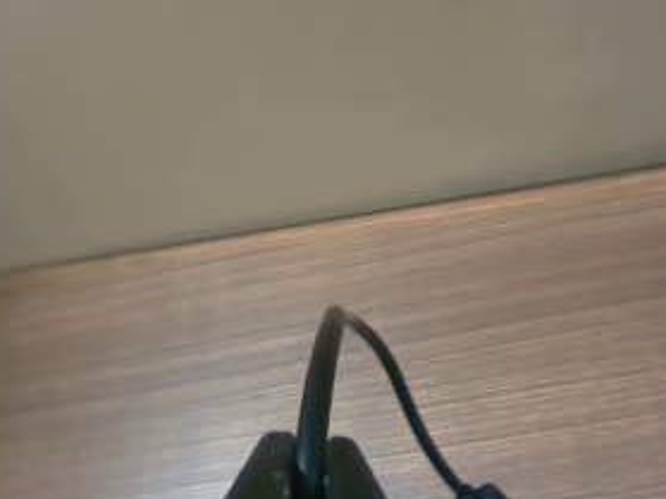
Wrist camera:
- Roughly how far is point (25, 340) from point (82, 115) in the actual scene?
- around 21.2 centimeters
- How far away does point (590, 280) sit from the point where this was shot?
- around 51.3 centimeters
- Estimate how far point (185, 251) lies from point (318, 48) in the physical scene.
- around 23.0 centimeters
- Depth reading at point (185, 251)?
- around 61.6 centimeters
